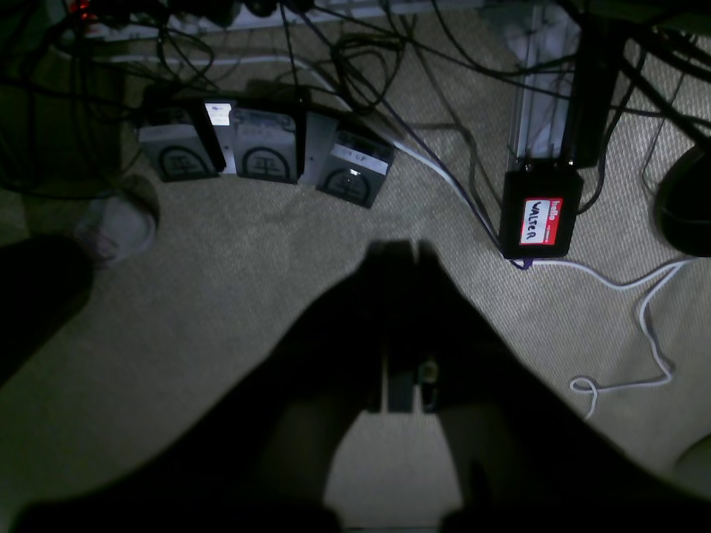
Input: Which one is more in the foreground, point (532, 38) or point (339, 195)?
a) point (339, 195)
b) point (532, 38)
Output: b
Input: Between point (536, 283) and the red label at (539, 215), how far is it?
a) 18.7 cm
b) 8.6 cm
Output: a
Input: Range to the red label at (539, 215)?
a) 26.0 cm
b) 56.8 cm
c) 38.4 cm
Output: b
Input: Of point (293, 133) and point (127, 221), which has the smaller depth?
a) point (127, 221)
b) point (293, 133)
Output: b
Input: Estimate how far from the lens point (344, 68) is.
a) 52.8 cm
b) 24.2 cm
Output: a
